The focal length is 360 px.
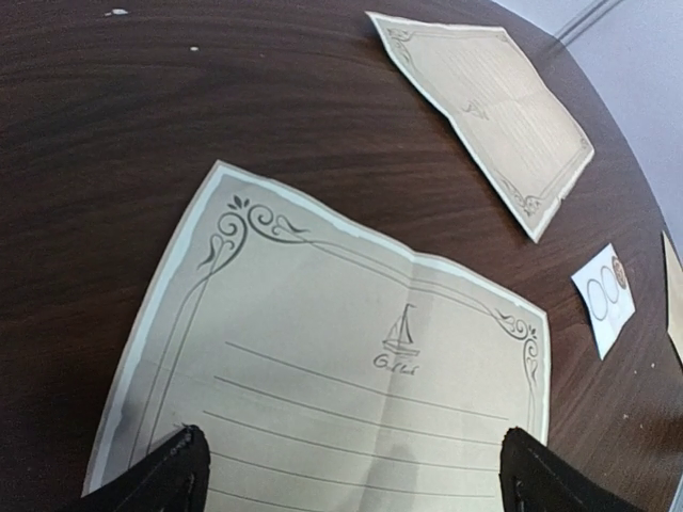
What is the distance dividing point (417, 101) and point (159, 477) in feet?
0.724

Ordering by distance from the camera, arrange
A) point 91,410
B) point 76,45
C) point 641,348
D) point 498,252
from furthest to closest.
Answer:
point 641,348, point 498,252, point 76,45, point 91,410

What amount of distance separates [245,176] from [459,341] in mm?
115

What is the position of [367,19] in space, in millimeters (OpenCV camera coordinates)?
(12, -177, 217)

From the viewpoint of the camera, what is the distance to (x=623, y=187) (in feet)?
1.235

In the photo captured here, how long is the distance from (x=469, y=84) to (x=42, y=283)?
28.5 cm

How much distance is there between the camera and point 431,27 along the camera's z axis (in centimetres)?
25.4

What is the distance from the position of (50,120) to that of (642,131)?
2.728 ft

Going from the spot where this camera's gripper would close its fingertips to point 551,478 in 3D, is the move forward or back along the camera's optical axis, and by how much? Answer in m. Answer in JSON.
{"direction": "back", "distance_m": 0.029}

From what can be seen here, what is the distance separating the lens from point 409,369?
138 mm

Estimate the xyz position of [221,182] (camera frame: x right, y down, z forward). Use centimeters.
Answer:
(-4.9, -3.2, 12.8)

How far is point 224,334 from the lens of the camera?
111mm

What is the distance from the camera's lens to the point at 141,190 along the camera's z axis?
11.2 centimetres

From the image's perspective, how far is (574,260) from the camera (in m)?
0.232

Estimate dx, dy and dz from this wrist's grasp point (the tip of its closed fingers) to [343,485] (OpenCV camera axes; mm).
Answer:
(-4, 24, 17)

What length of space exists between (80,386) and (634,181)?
645 mm

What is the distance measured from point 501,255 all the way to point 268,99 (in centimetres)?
14.6

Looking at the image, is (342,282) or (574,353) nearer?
(342,282)

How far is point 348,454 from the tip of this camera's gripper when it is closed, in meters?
0.026

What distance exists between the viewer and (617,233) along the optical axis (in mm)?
303

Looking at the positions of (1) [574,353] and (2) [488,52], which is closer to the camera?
(1) [574,353]

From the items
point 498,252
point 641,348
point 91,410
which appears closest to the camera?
point 91,410

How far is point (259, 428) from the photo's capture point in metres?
0.106

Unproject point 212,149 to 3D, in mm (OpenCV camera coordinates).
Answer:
(-55, -46, 131)

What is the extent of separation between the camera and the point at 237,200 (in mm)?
129

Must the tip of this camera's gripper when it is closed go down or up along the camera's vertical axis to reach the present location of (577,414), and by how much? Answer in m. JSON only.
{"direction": "down", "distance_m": 0.040}

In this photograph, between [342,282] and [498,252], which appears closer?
[342,282]
